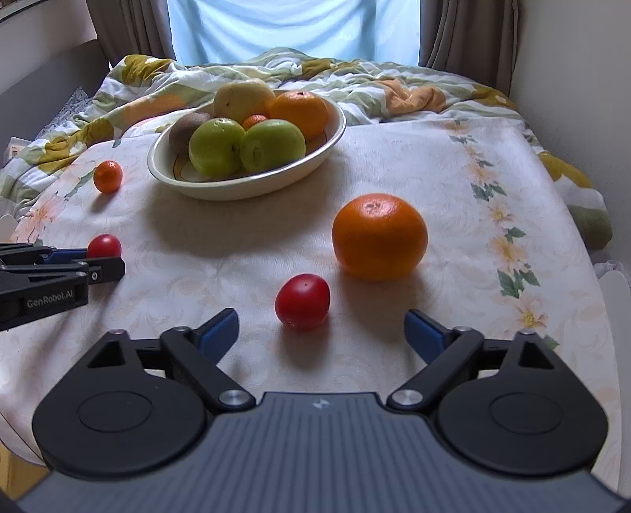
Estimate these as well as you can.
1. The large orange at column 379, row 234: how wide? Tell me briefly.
0.057 m or so.
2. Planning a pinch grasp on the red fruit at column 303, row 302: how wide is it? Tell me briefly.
0.029 m
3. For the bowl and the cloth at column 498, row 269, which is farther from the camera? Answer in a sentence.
The farther one is the bowl.
